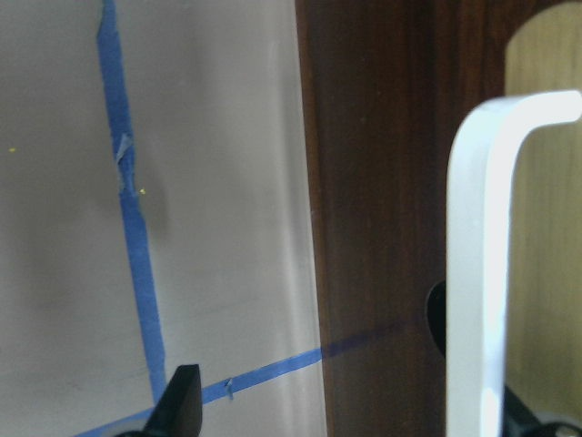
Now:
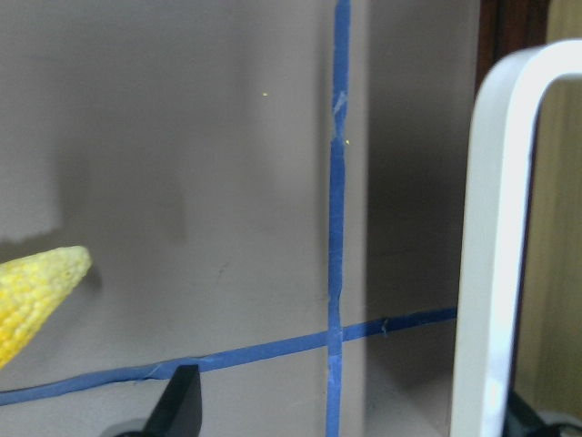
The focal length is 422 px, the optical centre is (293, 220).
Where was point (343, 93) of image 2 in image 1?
[125, 135]
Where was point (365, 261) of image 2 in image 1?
[191, 322]
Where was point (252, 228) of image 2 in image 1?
[24, 310]
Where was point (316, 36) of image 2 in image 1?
[74, 73]
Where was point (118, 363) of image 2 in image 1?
out of view
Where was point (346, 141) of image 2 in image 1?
[141, 190]
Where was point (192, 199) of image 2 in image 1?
out of view
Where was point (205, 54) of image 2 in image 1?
out of view
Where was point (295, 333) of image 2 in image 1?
[109, 419]
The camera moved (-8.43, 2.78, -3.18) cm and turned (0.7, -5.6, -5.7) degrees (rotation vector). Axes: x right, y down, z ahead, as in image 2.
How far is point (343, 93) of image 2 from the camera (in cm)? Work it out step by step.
Same point in image 1: (125, 135)
Lens distortion: small
Corrected for the turn = (125, 135) rotated by (-0.7, 5.6, 5.7) degrees = (180, 129)
Disparity in x = 180 - 343 = -163 px
Pixels from centre = 180 - 293 = -113 px
Depth = (focal length × move right - pixels from centre × move ahead) / disparity = (422 × (-8.43) - (-113) × (-3.18)) / (-163) = (-3557.46 - 359.34) / (-163) = -3916.8 / (-163) = 24.0 cm
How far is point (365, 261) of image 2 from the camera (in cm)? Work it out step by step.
Same point in image 1: (191, 322)
Lens distortion: small
Corrected for the turn = (191, 322) rotated by (-0.7, 5.6, 5.7) degrees = (224, 317)
Disparity in x = 224 - 365 = -141 px
Pixels from centre = 224 - 293 = -69 px
Depth = (focal length × move right - pixels from centre × move ahead) / disparity = (422 × (-8.43) - (-69) × (-3.18)) / (-141) = (-3557.46 - 219.42) / (-141) = -3776.88 / (-141) = 26.8 cm
